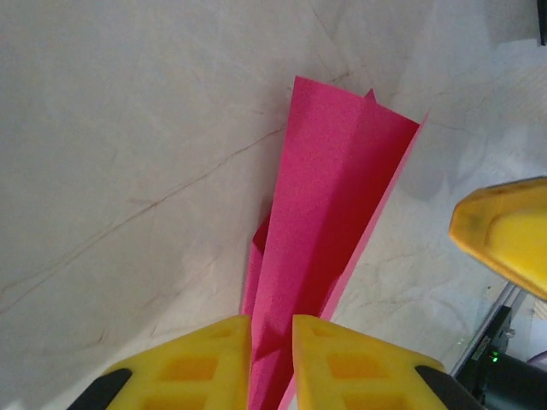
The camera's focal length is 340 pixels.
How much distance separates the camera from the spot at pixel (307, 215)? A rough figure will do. Its depth is about 13 centimetres.
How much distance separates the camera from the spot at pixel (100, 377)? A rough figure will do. Its depth is about 6 centimetres.
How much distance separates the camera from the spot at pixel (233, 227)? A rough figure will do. Its depth is about 11 centimetres.
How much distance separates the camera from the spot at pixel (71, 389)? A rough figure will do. Its depth is about 9 centimetres.
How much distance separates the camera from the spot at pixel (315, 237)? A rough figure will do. Its depth is about 13 centimetres.
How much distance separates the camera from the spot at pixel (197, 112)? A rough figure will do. Its depth is about 10 centimetres.
